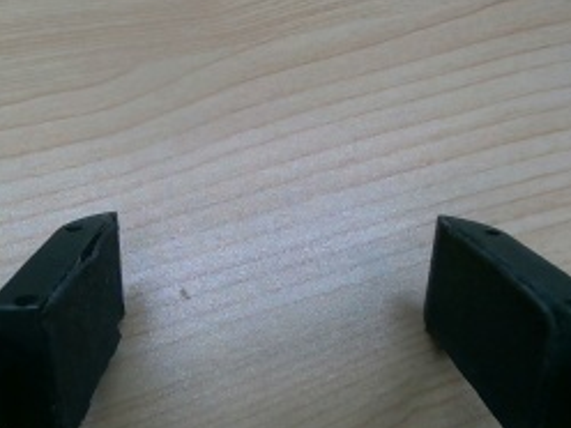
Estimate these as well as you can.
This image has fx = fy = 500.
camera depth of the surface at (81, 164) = 122 millimeters
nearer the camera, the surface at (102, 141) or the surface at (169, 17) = The surface at (102, 141)
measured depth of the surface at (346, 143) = 134 millimeters
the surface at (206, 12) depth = 155 millimeters
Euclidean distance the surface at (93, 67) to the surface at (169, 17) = 30 millimeters
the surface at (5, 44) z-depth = 140 millimeters
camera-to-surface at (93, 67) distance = 139 millimeters
